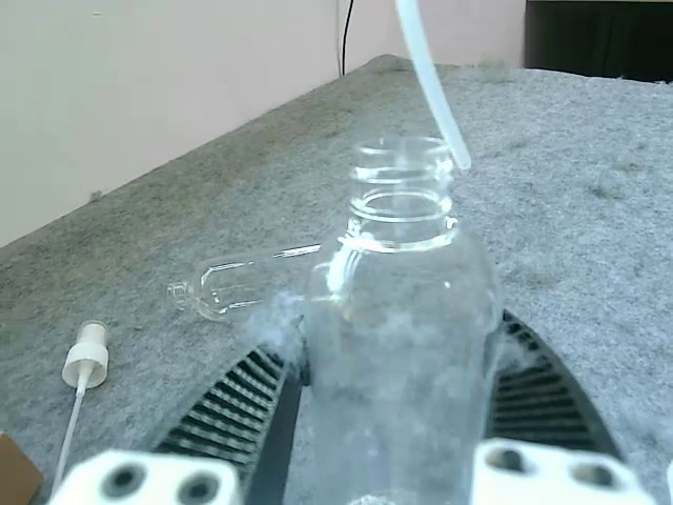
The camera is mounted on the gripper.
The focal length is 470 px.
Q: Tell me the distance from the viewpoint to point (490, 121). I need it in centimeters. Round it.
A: around 49 centimeters
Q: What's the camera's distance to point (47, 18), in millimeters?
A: around 403 millimeters
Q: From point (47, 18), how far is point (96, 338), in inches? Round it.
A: around 12 inches
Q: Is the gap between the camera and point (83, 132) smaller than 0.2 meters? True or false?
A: false
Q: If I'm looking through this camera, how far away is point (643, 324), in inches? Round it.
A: around 10 inches
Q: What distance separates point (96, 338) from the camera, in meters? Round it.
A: around 0.29 meters
